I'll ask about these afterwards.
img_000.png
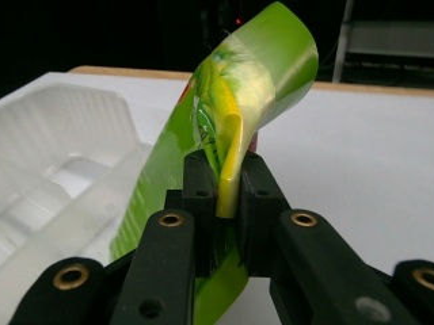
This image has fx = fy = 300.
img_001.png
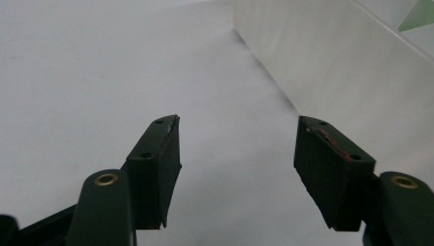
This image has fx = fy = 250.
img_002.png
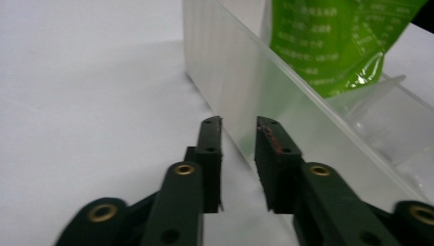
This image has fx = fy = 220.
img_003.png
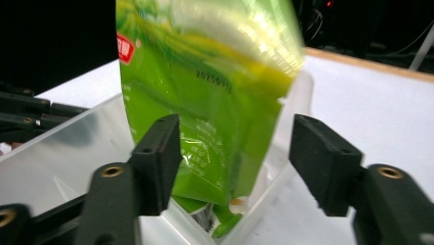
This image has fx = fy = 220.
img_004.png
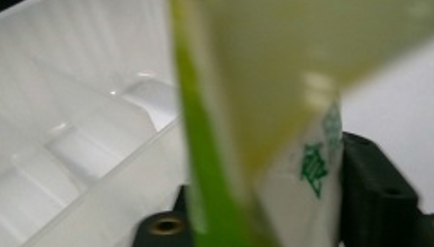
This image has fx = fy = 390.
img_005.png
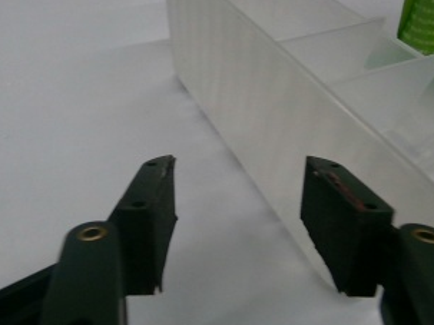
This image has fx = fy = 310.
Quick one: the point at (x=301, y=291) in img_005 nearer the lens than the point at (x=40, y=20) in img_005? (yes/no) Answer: Yes.
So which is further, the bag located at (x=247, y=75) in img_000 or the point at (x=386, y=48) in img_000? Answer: The point at (x=386, y=48) in img_000 is deeper.
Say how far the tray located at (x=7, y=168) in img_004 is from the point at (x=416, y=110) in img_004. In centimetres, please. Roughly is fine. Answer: My estimate is 29 cm.
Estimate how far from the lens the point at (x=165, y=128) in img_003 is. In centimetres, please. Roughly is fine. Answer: 9 cm, roughly.
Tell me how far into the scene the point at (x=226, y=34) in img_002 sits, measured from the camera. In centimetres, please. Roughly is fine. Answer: 14 cm from the camera.
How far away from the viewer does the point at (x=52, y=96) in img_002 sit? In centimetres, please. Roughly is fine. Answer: Depth: 18 cm.
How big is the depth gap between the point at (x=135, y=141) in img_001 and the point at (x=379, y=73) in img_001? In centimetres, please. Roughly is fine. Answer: It's 5 cm farther away.
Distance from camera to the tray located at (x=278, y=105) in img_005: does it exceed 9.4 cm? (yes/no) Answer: Yes.
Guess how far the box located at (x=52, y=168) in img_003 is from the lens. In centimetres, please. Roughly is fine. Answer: About 17 cm.
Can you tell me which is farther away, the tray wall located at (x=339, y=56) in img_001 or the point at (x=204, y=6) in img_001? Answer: The point at (x=204, y=6) in img_001 is the more distant one.
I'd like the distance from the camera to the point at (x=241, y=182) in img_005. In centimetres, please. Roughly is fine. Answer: Somewhere near 19 cm.
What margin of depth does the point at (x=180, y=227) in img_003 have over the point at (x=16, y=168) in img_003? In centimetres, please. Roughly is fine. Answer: Looks like 4 cm.
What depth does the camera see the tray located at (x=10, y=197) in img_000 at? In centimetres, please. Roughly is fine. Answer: It's roughly 29 cm from the lens.
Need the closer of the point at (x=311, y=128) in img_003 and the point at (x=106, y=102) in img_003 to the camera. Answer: The closer one is the point at (x=311, y=128) in img_003.
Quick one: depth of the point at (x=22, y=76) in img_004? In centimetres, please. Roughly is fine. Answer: Looks like 27 cm.
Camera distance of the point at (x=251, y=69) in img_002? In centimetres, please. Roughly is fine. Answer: I'd estimate 12 cm.
